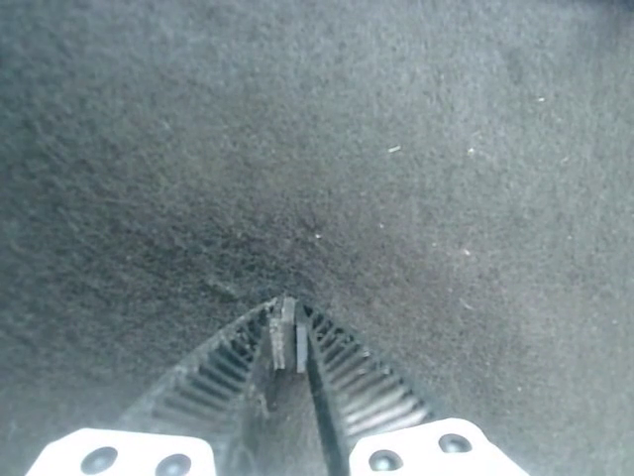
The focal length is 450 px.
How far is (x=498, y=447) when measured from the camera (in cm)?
13.4

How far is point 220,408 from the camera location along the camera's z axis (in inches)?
3.89

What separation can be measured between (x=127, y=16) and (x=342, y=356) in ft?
0.325

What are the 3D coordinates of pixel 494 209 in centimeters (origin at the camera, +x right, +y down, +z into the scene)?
(5.1, -0.6, 12.6)

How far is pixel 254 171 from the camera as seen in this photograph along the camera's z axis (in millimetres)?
126

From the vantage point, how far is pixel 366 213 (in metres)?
0.124

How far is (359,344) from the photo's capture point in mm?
112

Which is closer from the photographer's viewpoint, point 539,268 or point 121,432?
point 121,432

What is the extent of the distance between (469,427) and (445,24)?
93 millimetres

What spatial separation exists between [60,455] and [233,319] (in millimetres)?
56

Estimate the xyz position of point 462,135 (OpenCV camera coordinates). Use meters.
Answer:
(0.039, -0.025, 0.116)

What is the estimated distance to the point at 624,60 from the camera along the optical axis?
0.450 ft

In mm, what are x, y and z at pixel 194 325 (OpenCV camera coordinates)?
(-34, 27, 130)

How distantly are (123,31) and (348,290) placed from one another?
0.303 feet

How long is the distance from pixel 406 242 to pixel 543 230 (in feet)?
0.121

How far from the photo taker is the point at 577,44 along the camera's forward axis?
132 millimetres

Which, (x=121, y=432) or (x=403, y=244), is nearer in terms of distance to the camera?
(x=121, y=432)

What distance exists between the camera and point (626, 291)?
0.128 meters

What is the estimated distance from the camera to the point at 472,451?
84 mm

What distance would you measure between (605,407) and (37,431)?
0.164m
